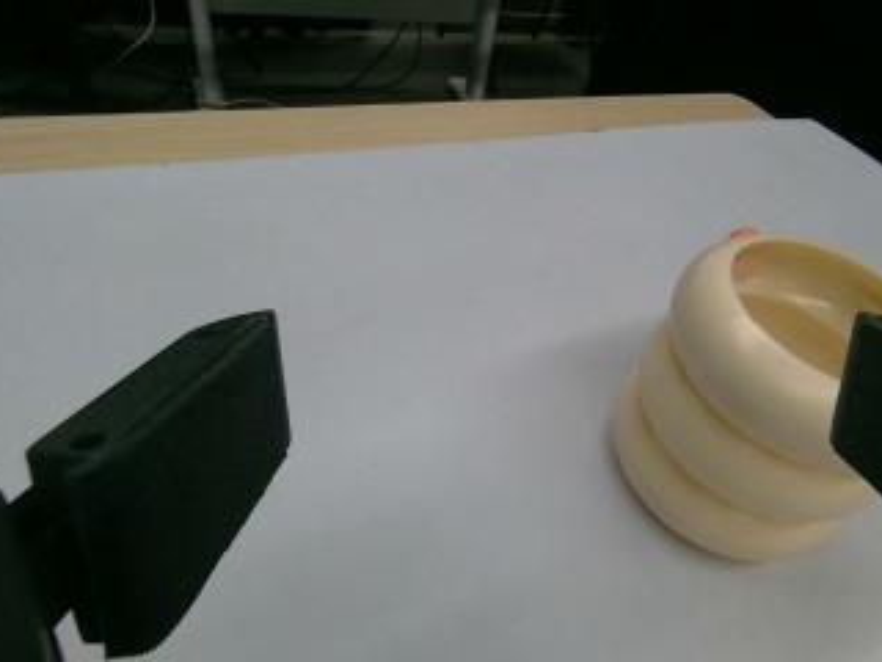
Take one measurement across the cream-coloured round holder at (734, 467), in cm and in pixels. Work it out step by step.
Real size ≈ 12.8 cm
Opposite edges: (711, 550), (816, 242)
Apparent size = √((816 − 711)² + (550 − 242)²) = 325 px
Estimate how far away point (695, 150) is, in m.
0.505
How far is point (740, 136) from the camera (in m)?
0.549
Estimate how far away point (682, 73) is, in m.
1.382
